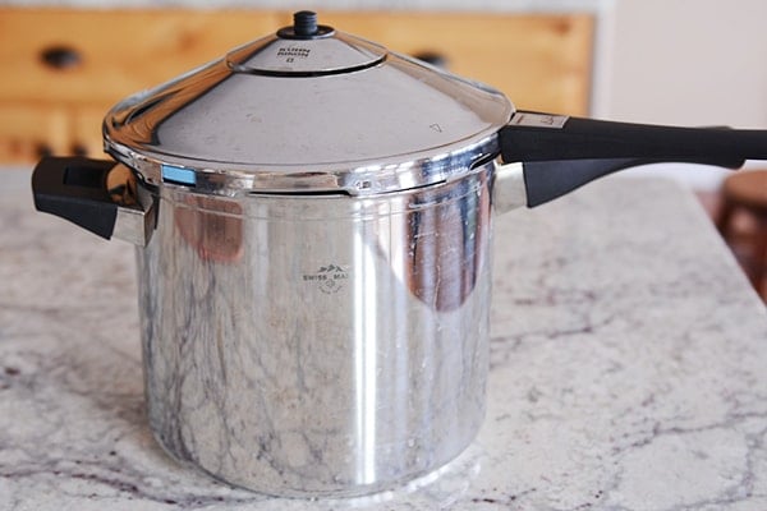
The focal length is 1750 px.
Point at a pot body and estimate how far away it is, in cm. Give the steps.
Location: (318, 332)
Opposite edges: (145, 363), (487, 307)
Size in pixels = √((487 - 145)² + (363 - 307)²) = 347 px
Physical size ≈ 21.9 cm
Depth = focal length × physical size / size in pixels = 1750 × 21.9 / 347 = 110.4 cm
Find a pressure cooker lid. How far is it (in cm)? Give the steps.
Location: (307, 119)
Opposite edges: (104, 127), (510, 111)
Size in pixels = √((510 - 104)² + (127 - 111)²) = 406 px
Physical size ≈ 25.1 cm
Depth = focal length × physical size / size in pixels = 1750 × 25.1 / 406 = 108.2 cm
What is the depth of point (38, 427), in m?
1.23
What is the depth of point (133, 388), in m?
1.29
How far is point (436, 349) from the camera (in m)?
1.12
